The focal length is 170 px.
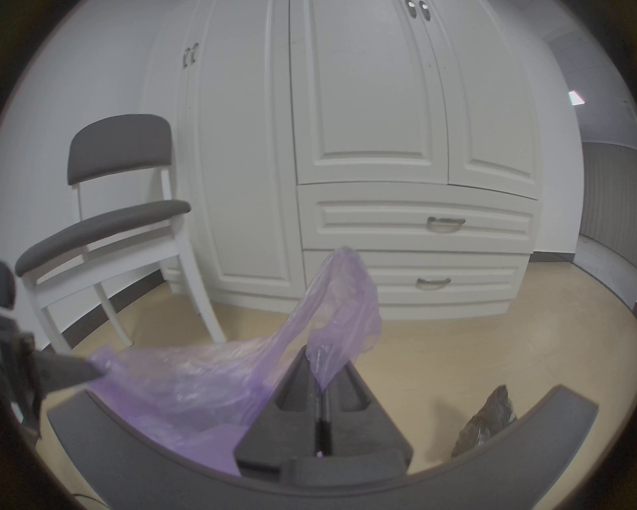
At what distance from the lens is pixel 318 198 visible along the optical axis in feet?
1.43

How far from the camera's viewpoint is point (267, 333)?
0.53 metres

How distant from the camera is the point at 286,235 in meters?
0.50

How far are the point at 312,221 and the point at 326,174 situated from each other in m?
0.13

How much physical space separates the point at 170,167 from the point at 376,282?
84.4 cm

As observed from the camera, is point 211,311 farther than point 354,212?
No

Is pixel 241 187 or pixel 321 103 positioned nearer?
pixel 321 103

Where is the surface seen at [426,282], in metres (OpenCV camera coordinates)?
(0.324, 0.081, 0.460)

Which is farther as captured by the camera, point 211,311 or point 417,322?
point 417,322

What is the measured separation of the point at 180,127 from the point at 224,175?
29.5 cm

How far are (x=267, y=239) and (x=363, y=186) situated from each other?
0.32 m

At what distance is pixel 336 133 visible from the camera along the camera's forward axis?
1.217ft

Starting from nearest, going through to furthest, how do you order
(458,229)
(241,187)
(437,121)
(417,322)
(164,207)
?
(164,207)
(437,121)
(458,229)
(241,187)
(417,322)

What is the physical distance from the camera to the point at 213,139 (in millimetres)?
421

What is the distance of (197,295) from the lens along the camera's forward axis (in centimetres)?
28.7

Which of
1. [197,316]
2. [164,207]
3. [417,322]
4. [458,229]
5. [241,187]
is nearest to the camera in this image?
[164,207]

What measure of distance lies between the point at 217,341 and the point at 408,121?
2.283ft

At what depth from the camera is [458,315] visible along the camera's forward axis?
493mm

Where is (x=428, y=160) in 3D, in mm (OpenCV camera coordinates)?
(275, -237, 351)

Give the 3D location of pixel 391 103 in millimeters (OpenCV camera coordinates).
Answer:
(181, -373, 316)

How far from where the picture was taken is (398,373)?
1.186ft

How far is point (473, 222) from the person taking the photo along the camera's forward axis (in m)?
0.37

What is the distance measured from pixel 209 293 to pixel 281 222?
502 mm
